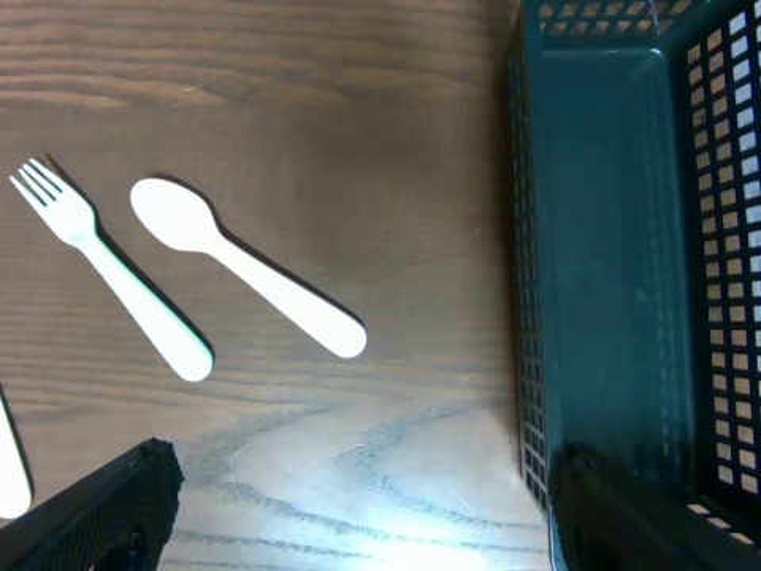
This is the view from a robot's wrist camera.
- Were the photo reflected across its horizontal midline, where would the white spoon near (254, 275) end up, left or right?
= left
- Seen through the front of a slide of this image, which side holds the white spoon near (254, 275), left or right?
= left
